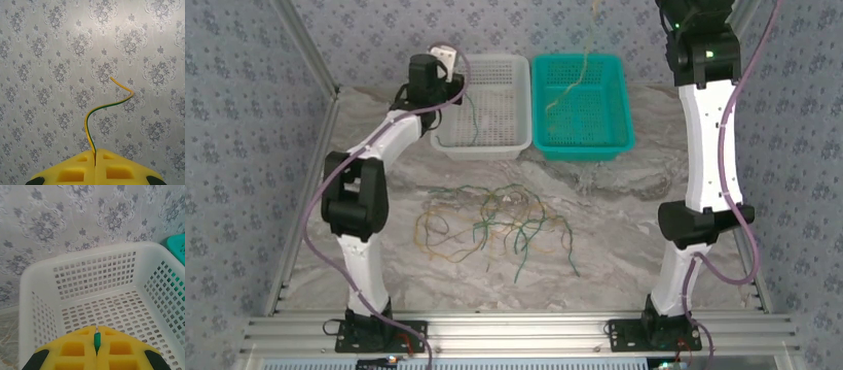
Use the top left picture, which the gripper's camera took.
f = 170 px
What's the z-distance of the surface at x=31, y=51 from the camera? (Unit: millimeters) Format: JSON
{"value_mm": 429}

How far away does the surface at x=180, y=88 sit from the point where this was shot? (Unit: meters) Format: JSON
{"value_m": 0.331}

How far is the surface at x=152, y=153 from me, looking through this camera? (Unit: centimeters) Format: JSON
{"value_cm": 38.2}

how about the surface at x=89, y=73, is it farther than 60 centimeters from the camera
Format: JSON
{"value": false}

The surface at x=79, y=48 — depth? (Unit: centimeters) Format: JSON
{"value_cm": 38.4}

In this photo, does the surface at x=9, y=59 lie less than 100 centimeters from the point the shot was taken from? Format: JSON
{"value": true}

